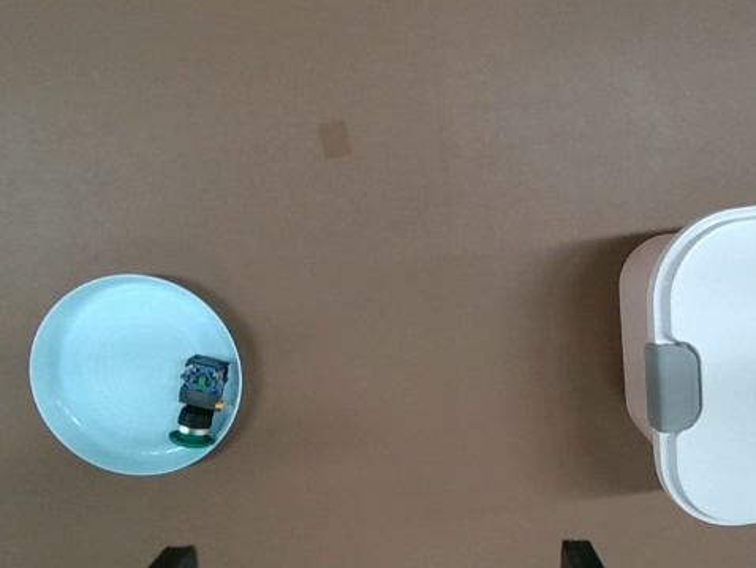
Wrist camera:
- the light blue plate located at 113,347 width across: 184 millimetres
- depth reading for the light blue plate located at 113,347: 557 millimetres
